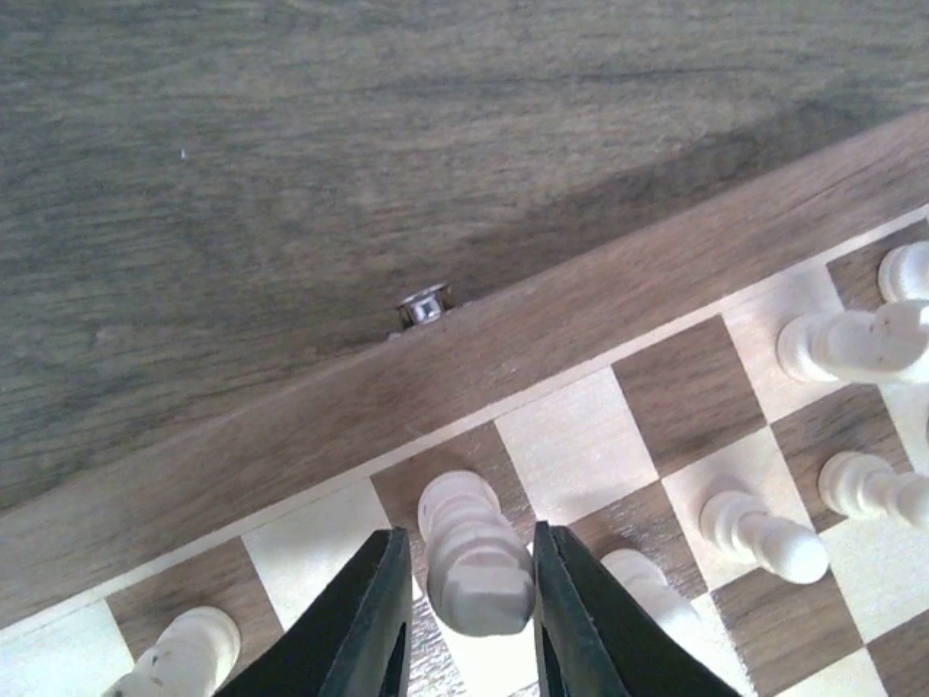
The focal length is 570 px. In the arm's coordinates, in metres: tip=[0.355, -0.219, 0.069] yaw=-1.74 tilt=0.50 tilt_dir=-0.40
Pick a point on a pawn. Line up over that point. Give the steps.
Pawn: pixel (736, 522)
Where the gripper would land: (473, 560)
Error right in the picture ≈ 0.062 m
Error up in the picture ≈ -0.003 m
Picture right, in the arm's axes = (cos(yaw), sin(yaw)) = (cos(-1.74), sin(-1.74)) = (-0.168, -0.986)
Picture up, in the arm's axes = (-sin(yaw), cos(yaw)) = (0.986, -0.168)
Move = error right · picture right + error up · picture up = 0.062 · (-0.168, -0.986) + (-0.003) · (0.986, -0.168) = (-0.013, -0.061) m
New position = tip + move = (0.355, -0.219) + (-0.013, -0.061) = (0.342, -0.280) m
Distance to move = √((-0.013)² + (-0.061)²) = 0.062 m
Lined up already (within 0.02 m)? 0.062 ≥ 0.02, so no
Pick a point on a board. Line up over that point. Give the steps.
Board: pixel (607, 442)
Where the gripper would land: (473, 560)
Error right in the picture ≈ 0.036 m
Error up in the picture ≈ 0.015 m
Picture right, in the arm's axes = (cos(yaw), sin(yaw)) = (cos(-1.74), sin(-1.74)) = (-0.168, -0.986)
Picture up, in the arm's axes = (-sin(yaw), cos(yaw)) = (0.986, -0.168)
Move = error right · picture right + error up · picture up = 0.036 · (-0.168, -0.986) + 0.015 · (0.986, -0.168) = (0.009, -0.038) m
New position = tip + move = (0.355, -0.219) + (0.009, -0.038) = (0.364, -0.257) m
Distance to move = √(0.009² + (-0.038)²) = 0.039 m
Lined up already (within 0.02 m)? 0.039 ≥ 0.02, so no
